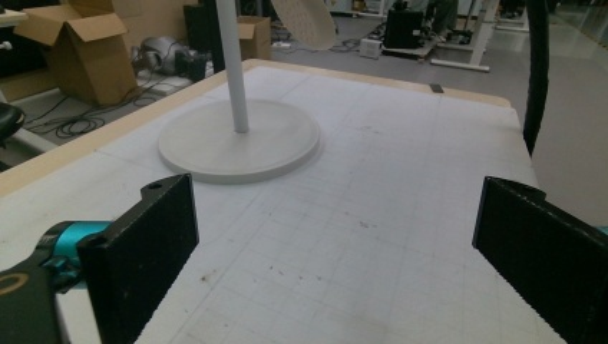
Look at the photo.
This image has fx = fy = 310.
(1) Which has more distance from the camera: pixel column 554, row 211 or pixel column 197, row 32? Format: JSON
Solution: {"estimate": "pixel column 197, row 32"}
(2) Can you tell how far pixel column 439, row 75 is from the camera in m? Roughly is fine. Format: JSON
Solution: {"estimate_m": 2.8}
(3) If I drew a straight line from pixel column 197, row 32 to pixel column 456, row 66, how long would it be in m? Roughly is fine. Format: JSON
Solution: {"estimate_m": 2.5}
